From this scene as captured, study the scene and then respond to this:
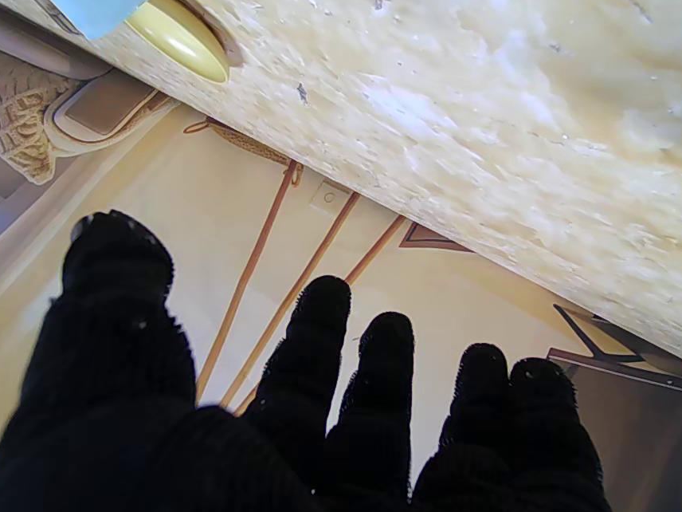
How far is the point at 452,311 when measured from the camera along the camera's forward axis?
1.736ft

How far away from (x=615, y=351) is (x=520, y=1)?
0.469 m

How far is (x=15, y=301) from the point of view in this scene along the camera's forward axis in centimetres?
56.8

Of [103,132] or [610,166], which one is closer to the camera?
[610,166]

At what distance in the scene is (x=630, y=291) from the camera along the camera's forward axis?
0.351m

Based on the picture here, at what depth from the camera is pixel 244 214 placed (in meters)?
0.618

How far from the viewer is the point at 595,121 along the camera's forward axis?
186 millimetres

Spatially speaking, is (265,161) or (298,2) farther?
(265,161)

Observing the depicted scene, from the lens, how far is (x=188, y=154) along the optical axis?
0.648m

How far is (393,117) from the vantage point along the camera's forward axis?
0.294m

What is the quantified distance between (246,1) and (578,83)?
189mm

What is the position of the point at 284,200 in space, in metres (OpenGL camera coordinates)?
(-0.080, 0.078, -0.614)

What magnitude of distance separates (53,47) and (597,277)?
0.828 m

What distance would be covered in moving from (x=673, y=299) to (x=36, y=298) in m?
0.696

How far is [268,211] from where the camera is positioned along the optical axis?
0.618 meters

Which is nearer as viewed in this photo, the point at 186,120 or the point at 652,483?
the point at 652,483

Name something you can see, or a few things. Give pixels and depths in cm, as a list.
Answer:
- yellow dish [177, 35]: 32.4 cm

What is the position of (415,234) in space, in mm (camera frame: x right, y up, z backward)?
(95, 28, -556)
